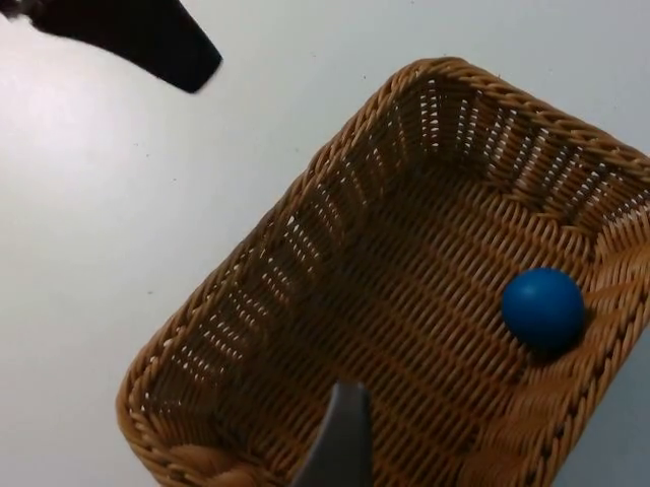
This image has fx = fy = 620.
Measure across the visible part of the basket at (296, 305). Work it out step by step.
Physical size ≈ 20.0 cm
Opposite edges: (254, 230), (583, 429)
Apparent size = √((583 - 254)² + (429 - 230)²) = 385 px
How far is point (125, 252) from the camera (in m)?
0.424
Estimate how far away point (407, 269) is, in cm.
39.6
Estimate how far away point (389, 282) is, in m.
0.394
